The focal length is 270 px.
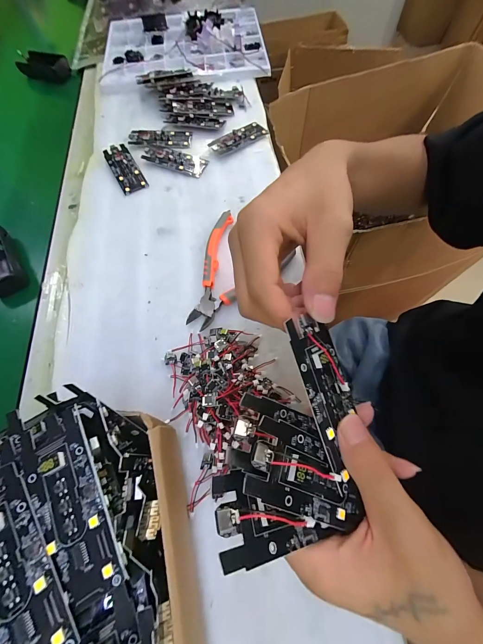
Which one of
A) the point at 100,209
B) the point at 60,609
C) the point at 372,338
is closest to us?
the point at 60,609

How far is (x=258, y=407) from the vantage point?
145 millimetres

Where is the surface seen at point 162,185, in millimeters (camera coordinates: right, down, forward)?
(-120, -207, 403)

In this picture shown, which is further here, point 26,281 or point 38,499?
point 26,281

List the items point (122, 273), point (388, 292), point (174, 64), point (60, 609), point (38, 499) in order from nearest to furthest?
point (60, 609) < point (38, 499) < point (122, 273) < point (174, 64) < point (388, 292)

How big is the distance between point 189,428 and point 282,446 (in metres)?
0.14

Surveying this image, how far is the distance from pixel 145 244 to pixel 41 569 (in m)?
0.32

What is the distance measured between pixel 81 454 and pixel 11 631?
0.08 m

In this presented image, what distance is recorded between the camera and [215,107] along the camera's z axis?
47.2 cm

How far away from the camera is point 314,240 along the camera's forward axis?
16.4 cm

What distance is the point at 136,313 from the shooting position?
0.31m

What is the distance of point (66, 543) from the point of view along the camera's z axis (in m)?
0.14

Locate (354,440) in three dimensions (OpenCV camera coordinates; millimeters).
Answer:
(62, 65, 147)

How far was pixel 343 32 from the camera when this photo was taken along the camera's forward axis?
1.19 m

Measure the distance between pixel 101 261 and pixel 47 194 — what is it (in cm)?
93.1

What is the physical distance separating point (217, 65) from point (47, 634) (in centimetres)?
77.4

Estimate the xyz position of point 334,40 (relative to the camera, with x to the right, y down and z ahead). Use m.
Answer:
(0.423, -1.280, 1.212)

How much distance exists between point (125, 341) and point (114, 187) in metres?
0.25

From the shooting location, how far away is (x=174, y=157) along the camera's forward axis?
0.42 m

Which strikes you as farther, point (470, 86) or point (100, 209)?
point (470, 86)

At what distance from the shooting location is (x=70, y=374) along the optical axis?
28.5cm

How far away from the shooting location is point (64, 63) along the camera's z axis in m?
0.56

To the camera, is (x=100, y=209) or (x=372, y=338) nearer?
(x=100, y=209)
